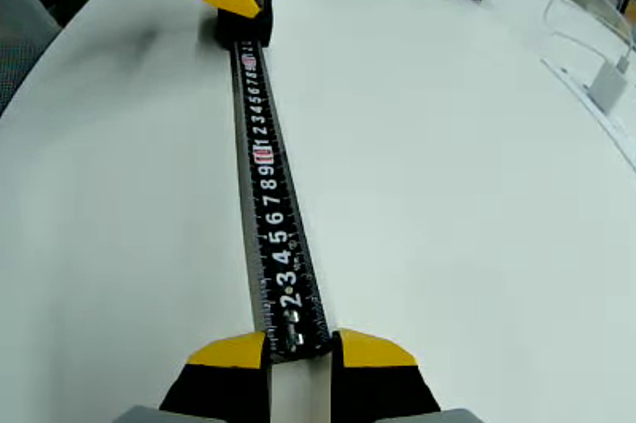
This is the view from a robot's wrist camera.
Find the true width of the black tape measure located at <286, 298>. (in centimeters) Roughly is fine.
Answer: approx. 3 cm
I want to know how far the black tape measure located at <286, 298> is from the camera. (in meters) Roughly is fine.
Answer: approx. 0.12 m
